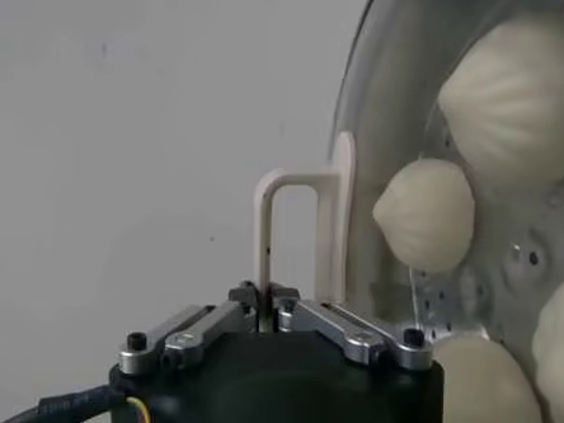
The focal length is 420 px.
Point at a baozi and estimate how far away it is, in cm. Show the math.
Location: (423, 207)
Edge pixels: (403, 167), (456, 264)
Size in pixels = √((456 − 403)² + (264 − 167)²) = 111 px
True size ≈ 7.2 cm
Distance = focal length × true size ÷ size in pixels = 420 × 7.2 ÷ 111 = 27.2 cm
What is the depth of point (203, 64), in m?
0.50
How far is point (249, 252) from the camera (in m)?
0.54
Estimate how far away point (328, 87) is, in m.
0.50
